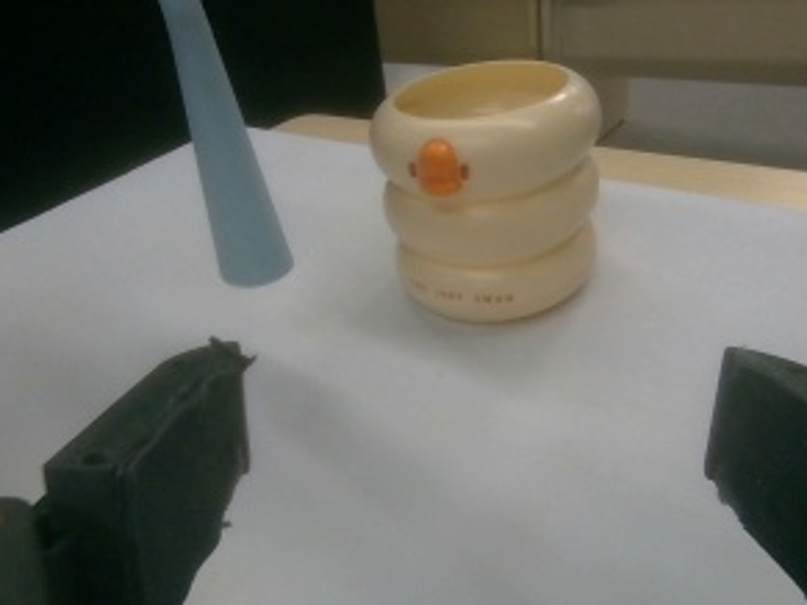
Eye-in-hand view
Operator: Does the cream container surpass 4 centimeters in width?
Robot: yes
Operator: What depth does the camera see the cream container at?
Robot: ~23.7 centimeters
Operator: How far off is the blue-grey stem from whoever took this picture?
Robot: ~23.1 centimeters
